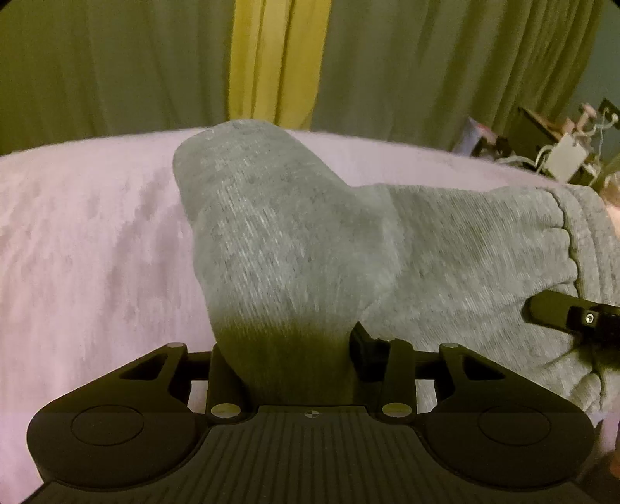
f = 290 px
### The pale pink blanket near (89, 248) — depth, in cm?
That's 22.6 cm.

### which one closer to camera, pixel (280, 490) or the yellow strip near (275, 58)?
Pixel (280, 490), by the look of it.

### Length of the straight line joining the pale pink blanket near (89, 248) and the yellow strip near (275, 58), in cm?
Best guess: 93.2 cm.

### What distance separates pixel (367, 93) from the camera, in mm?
The camera is 975 mm from pixel (367, 93).

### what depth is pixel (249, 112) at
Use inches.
Depth: 40.0 in.

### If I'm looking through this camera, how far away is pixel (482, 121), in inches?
Estimated at 43.6 in.

